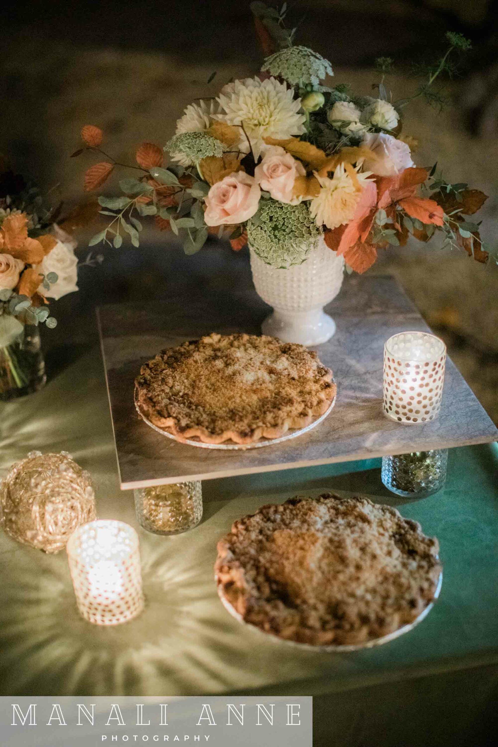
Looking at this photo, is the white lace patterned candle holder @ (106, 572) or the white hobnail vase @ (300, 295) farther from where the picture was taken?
white hobnail vase
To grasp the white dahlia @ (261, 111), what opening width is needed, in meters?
0.099
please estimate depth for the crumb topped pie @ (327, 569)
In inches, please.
46.4
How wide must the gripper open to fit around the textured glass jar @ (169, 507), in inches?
3.1
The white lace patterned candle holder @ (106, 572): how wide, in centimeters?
7.4
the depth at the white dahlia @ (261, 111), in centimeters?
121.8
